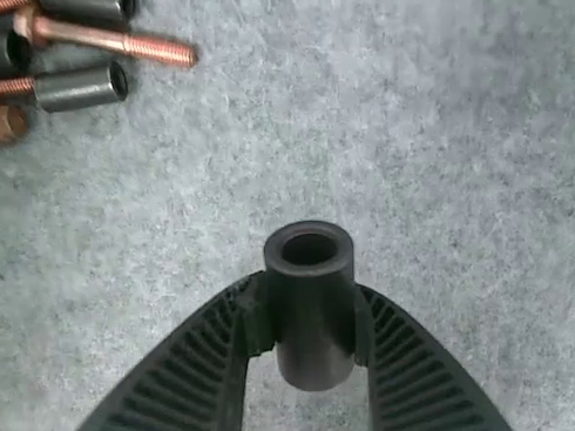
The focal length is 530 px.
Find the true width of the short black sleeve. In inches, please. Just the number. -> 0.7
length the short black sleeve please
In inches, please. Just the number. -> 1.7
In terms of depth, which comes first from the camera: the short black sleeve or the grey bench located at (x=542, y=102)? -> short black sleeve
